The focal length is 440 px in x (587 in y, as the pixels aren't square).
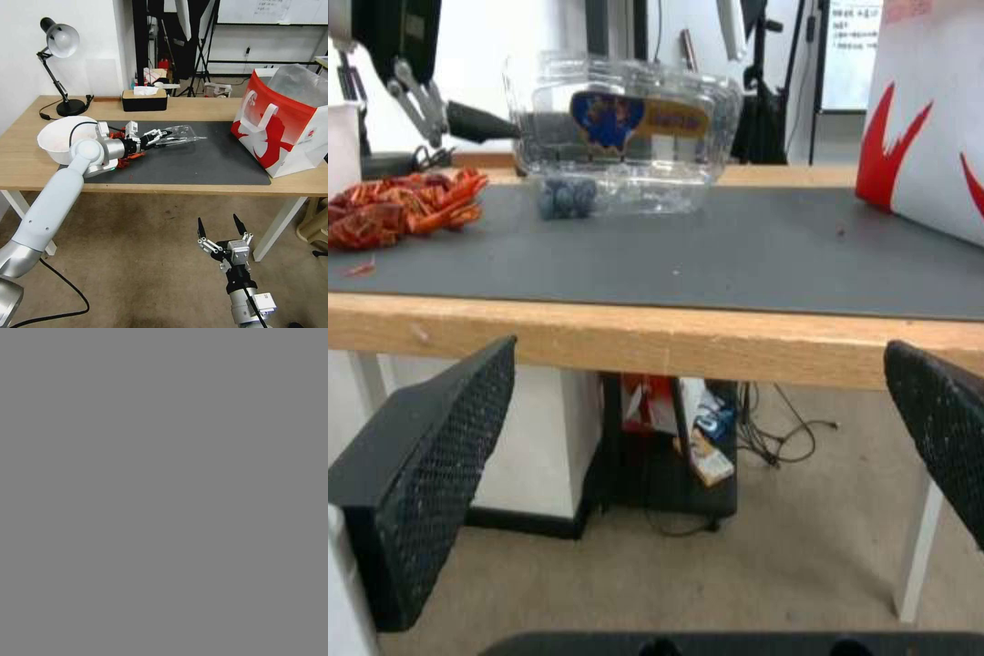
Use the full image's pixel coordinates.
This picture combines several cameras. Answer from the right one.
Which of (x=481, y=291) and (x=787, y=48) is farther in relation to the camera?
(x=787, y=48)

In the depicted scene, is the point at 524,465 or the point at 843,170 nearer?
the point at 843,170

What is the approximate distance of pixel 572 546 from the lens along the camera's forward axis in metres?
1.19

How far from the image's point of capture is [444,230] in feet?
1.42

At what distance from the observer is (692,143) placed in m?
0.44

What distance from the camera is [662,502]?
1.21 m

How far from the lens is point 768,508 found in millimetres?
1276

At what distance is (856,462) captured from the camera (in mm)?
1424

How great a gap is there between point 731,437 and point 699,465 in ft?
0.52

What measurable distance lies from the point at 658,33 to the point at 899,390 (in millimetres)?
2732

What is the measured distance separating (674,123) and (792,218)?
145 mm

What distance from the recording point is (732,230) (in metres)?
0.42

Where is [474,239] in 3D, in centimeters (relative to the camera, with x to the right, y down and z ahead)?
(-16.7, -6.1, 41.0)

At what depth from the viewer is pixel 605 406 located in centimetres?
129.4

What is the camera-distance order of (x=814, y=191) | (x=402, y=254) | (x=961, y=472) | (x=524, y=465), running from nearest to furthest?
1. (x=961, y=472)
2. (x=402, y=254)
3. (x=814, y=191)
4. (x=524, y=465)

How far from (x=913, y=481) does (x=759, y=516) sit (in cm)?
52.2

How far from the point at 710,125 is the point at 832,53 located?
7.529 feet

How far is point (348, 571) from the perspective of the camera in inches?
2.51

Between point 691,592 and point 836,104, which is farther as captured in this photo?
point 836,104

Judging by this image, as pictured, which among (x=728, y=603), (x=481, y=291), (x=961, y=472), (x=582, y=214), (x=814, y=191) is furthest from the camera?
(x=728, y=603)

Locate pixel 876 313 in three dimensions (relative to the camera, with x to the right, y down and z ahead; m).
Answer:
(0.129, -0.006, 0.254)

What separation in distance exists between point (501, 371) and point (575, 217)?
380 millimetres

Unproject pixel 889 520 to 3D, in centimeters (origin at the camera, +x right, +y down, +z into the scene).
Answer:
(66.2, 41.1, 122.9)
